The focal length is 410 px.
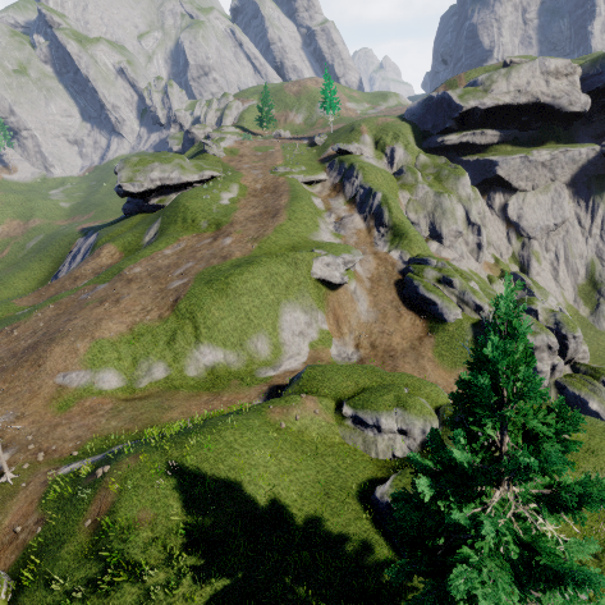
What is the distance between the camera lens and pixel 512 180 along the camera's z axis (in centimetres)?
5835

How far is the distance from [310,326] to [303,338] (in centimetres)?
123

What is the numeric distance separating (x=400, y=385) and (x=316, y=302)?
1348cm

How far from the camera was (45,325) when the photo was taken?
34.3m

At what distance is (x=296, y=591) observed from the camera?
15381 mm

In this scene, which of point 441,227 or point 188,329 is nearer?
point 188,329

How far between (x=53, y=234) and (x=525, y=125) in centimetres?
8003

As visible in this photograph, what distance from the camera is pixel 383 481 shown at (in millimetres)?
20714

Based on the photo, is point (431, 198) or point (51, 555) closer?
point (51, 555)

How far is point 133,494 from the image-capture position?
17.9m

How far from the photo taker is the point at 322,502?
1895 cm

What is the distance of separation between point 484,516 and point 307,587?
996 cm

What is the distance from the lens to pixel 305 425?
2272 cm

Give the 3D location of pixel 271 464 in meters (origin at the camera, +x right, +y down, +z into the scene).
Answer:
(-1.31, 7.34, 19.66)

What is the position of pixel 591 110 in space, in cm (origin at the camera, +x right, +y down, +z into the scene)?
(4618, -3065, 5911)

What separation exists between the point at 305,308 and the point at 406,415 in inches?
584

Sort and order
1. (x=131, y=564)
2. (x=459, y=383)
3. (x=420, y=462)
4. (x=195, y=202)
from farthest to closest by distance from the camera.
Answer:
(x=195, y=202) → (x=131, y=564) → (x=459, y=383) → (x=420, y=462)

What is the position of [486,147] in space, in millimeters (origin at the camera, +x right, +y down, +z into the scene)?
(29667, -24966, 61579)

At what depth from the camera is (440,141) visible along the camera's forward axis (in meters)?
60.7

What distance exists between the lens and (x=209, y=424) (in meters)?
21.1

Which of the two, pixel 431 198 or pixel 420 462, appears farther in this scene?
pixel 431 198

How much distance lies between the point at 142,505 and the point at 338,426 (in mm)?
10160

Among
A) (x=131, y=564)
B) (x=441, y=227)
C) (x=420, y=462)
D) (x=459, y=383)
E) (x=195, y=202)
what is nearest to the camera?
(x=420, y=462)
